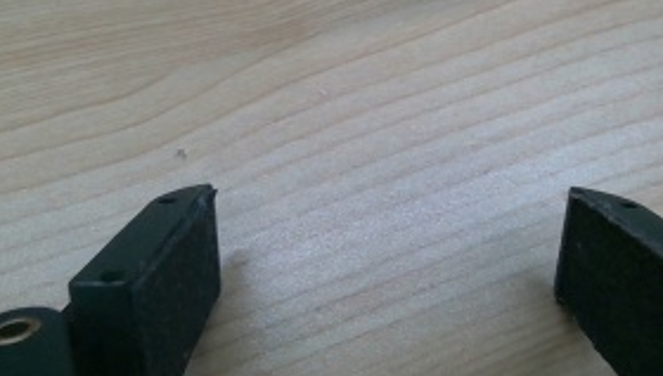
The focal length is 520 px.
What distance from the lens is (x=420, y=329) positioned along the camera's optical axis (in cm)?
10.4

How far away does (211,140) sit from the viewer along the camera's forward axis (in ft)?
0.40

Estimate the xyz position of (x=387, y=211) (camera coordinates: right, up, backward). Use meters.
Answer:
(0.013, -0.005, -0.116)

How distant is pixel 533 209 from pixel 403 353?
0.149 ft

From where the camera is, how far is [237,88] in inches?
5.04

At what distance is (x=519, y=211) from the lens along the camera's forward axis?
0.12 m

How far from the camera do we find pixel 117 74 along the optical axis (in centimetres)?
12.8

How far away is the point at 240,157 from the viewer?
0.393ft

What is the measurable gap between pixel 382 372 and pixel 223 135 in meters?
0.06

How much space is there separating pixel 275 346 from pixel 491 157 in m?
0.07

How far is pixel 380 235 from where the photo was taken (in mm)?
113

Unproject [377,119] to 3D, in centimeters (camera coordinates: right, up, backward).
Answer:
(1.1, 1.7, -12.6)

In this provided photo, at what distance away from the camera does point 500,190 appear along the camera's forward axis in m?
0.12

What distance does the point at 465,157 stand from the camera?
0.402 feet

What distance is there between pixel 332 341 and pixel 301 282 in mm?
14

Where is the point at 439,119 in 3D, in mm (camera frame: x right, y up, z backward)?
(27, 17, -127)
